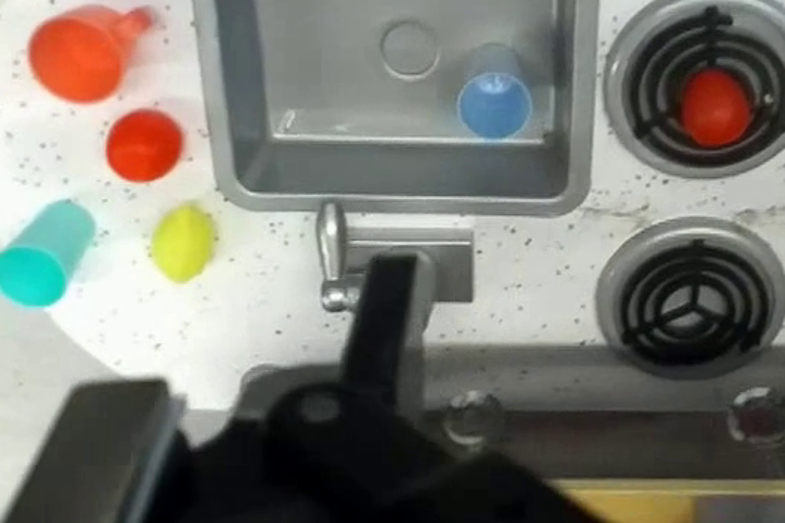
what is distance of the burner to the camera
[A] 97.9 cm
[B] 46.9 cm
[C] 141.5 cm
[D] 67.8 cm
D
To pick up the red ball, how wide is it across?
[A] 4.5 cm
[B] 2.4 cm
A
